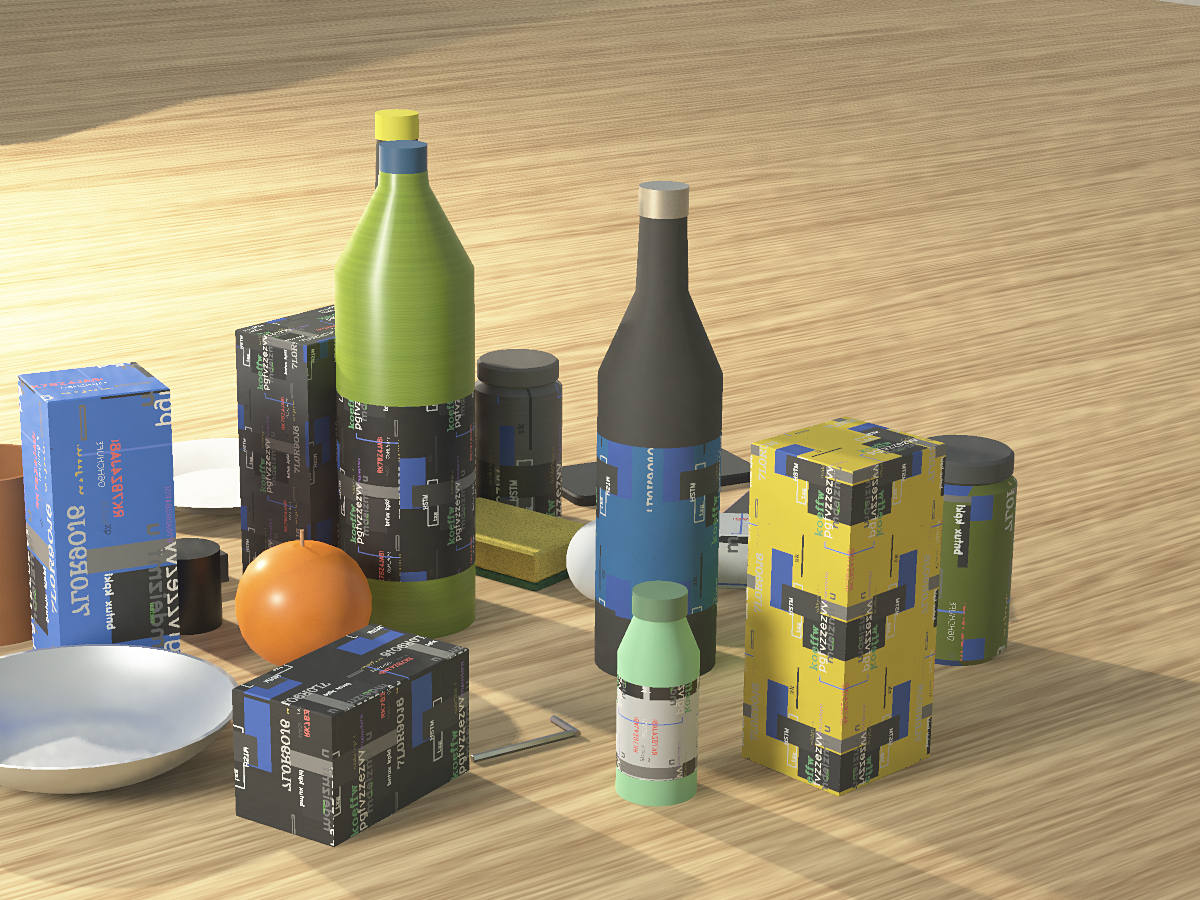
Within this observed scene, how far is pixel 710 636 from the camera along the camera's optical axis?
5.154 feet

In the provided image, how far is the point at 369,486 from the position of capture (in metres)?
1.60

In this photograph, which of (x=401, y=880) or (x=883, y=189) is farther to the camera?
(x=883, y=189)

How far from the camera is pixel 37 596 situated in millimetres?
1546

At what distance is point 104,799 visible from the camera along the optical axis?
138.8cm

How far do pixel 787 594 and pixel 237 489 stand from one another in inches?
24.78

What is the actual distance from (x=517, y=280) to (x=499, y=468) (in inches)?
31.58

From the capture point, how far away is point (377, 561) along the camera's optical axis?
1608 mm

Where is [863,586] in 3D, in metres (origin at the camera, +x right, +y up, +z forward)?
(0.142, -0.074, 1.375)

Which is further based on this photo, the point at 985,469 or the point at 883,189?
the point at 883,189

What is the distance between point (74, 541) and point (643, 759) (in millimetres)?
369

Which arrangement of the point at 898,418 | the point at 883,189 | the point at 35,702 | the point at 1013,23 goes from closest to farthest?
the point at 35,702
the point at 898,418
the point at 883,189
the point at 1013,23

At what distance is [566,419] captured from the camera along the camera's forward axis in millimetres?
2107

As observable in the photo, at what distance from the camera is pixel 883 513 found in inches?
54.08

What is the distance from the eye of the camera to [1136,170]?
10.532 feet

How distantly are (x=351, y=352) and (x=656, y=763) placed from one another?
14.01 inches

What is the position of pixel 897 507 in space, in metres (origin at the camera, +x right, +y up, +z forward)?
(0.161, -0.031, 1.381)
